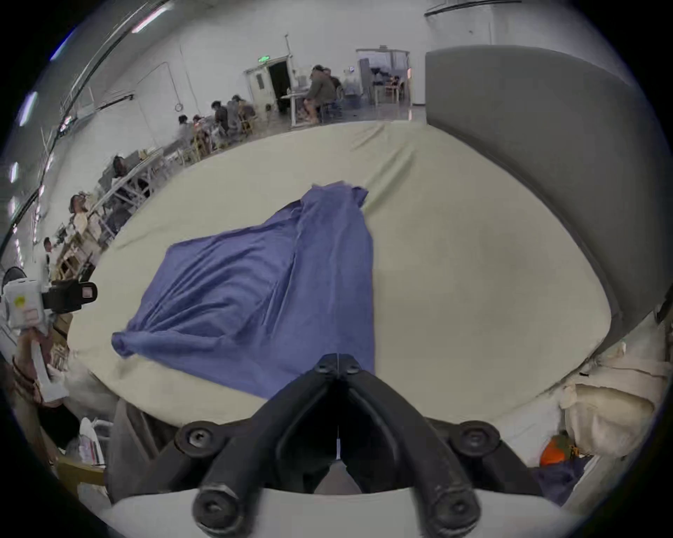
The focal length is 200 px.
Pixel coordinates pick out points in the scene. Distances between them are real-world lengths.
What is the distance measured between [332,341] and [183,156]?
5912 mm

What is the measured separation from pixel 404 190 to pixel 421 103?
7.66 metres

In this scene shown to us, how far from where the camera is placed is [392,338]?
231 millimetres

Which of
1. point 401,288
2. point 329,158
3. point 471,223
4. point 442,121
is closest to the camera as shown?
point 401,288

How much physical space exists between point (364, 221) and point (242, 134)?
5.08 m

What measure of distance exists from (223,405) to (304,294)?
7.82 inches

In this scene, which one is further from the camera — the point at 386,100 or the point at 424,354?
the point at 386,100

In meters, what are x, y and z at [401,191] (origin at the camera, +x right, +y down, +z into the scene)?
(0.153, -0.181, 0.428)

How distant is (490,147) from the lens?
20.71 inches

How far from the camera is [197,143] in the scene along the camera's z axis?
339.5 centimetres

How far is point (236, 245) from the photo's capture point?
1.248ft

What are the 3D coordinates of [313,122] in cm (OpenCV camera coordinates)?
(-47.7, -302.5, 337.2)

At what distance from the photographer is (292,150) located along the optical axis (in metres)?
0.76

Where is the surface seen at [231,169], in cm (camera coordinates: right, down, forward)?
(-47.9, -45.5, 75.3)

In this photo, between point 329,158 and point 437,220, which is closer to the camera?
point 437,220

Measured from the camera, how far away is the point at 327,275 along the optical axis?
29.0 cm

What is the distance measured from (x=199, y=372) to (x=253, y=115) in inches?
231.32

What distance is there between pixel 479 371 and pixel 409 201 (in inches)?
13.78

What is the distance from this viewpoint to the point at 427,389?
0.19 metres

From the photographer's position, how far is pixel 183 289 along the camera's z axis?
0.33 metres

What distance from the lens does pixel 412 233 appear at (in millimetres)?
338

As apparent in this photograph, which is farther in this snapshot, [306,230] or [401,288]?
[306,230]

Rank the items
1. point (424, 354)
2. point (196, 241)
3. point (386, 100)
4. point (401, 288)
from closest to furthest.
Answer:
point (424, 354), point (401, 288), point (196, 241), point (386, 100)
